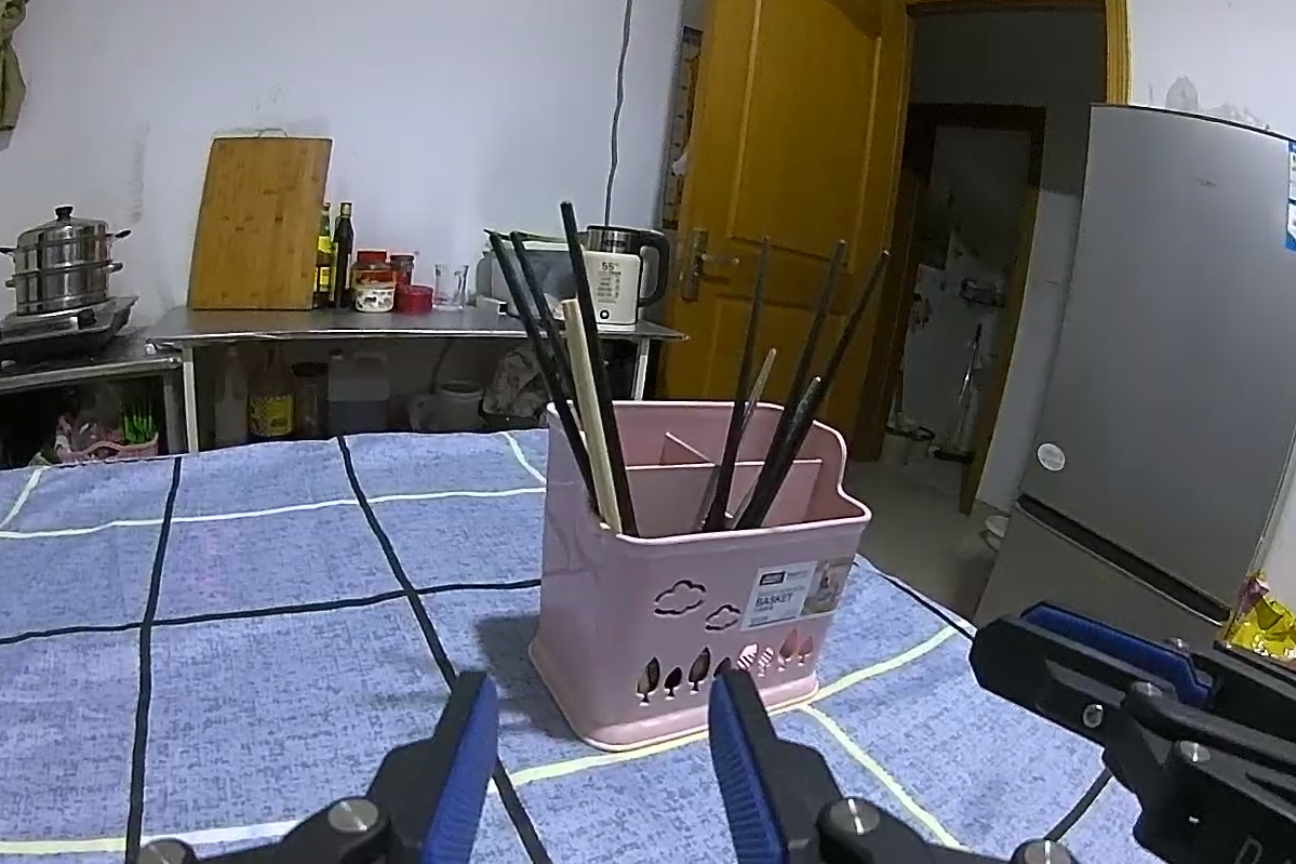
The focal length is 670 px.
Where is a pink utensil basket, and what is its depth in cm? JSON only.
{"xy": [641, 621], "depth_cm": 27.5}
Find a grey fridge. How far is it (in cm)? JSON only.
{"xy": [1097, 499], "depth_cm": 91.1}
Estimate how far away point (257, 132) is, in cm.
126.6
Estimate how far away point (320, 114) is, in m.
1.319
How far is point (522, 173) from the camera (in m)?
1.622
